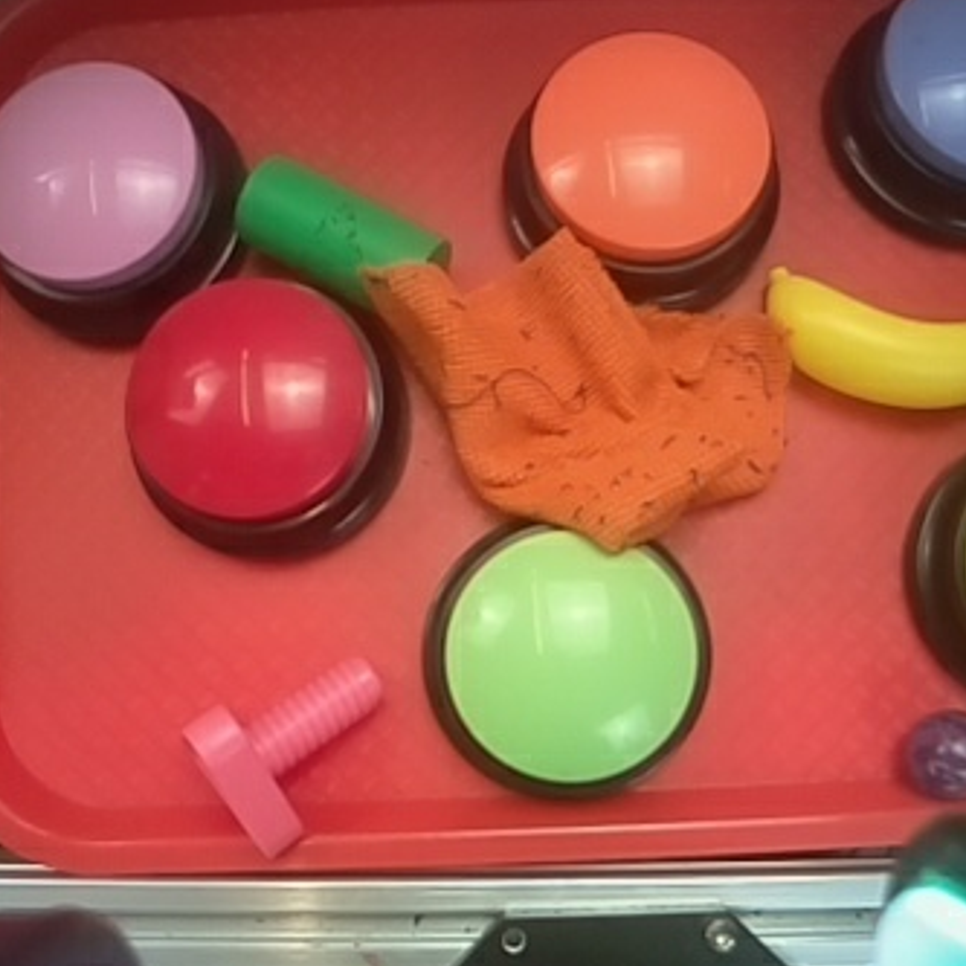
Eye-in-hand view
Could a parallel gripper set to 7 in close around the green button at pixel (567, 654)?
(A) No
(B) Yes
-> (B) Yes
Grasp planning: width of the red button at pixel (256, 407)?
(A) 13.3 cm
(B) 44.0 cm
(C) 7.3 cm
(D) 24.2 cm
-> (C) 7.3 cm
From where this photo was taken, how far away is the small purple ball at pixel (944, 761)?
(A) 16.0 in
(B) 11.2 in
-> (B) 11.2 in
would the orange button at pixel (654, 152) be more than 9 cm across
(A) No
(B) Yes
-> (A) No
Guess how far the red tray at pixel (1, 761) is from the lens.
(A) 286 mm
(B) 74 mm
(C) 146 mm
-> (A) 286 mm
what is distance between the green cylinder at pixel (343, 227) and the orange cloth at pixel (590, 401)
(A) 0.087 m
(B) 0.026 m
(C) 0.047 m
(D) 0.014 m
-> (A) 0.087 m
